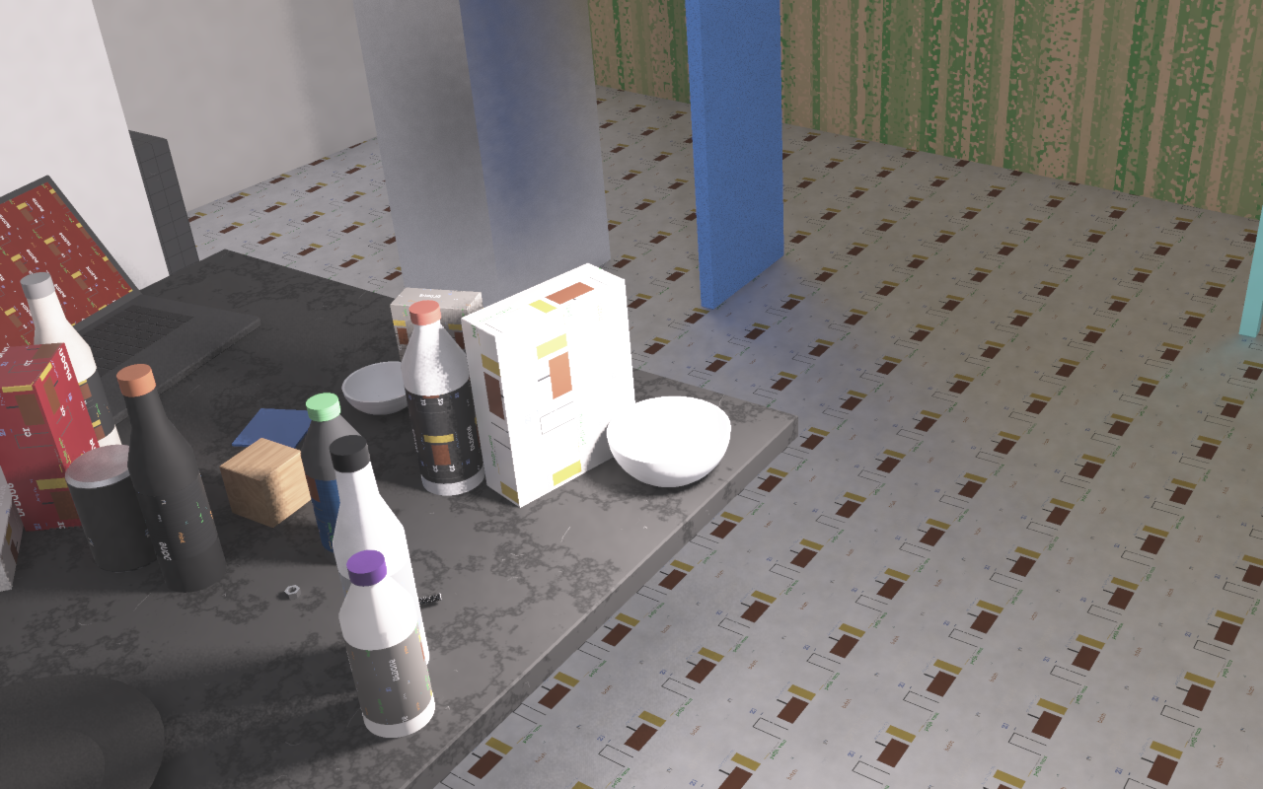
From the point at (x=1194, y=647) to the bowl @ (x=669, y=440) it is 3.7 ft.
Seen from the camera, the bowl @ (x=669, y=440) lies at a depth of 4.7 ft.
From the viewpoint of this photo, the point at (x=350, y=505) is 3.5 ft away.
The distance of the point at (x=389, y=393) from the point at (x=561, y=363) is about 1.1 ft.
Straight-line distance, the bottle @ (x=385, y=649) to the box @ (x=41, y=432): 1.7 ft.
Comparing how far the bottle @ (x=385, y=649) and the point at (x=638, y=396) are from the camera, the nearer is the bottle @ (x=385, y=649).
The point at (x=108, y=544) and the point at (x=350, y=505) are 1.2 ft apart.
